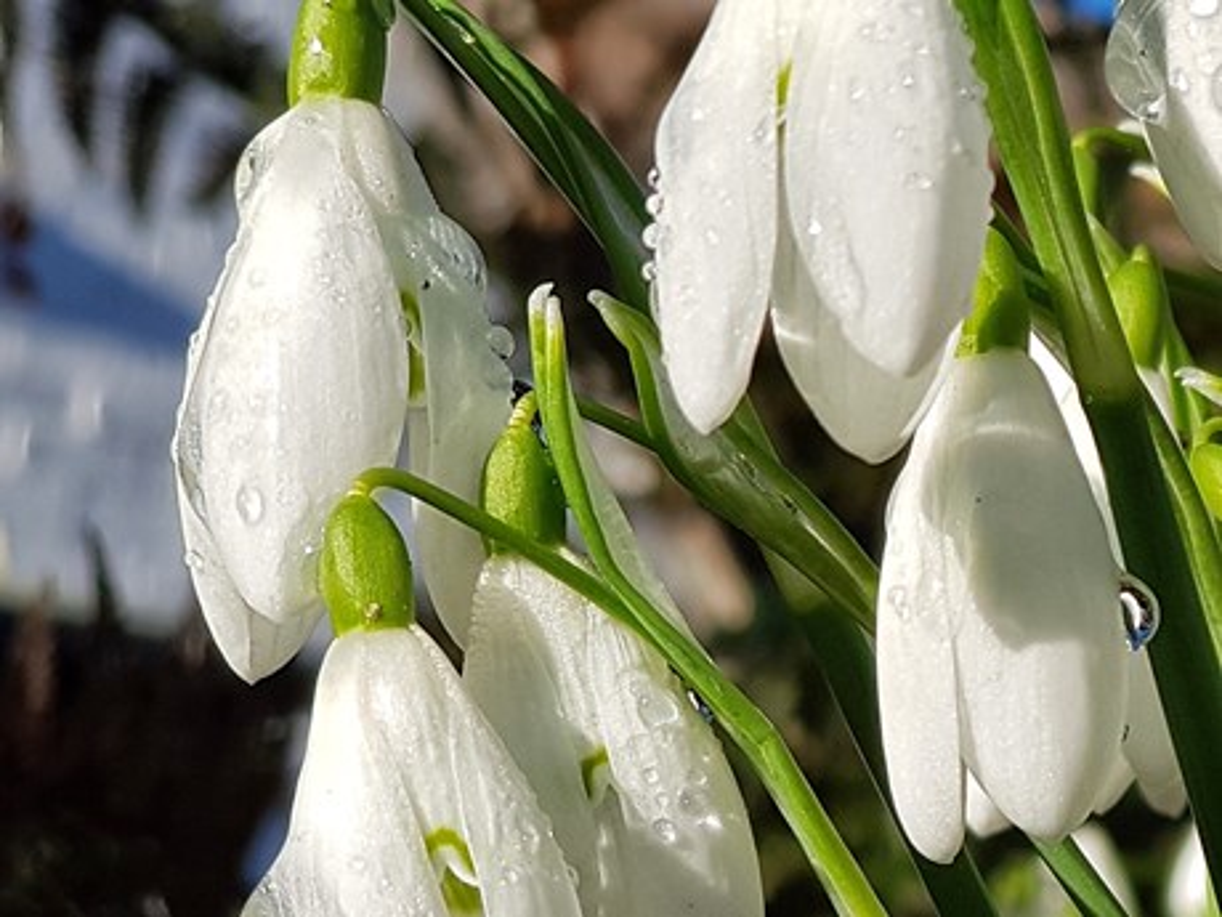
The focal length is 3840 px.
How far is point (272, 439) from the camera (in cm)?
15.7
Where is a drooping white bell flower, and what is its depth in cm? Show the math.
Pixel: (322, 365)
Opposite edges: (248, 679), (381, 115)
Apparent size = √((381 - 248)² + (679 - 115)²) = 579 px
Actual size ≈ 2.4 cm
Depth = focal length · actual size / apparent size = 3840 · 2.4 / 579 = 15.9 cm
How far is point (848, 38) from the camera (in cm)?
14.4
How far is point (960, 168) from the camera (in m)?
0.141
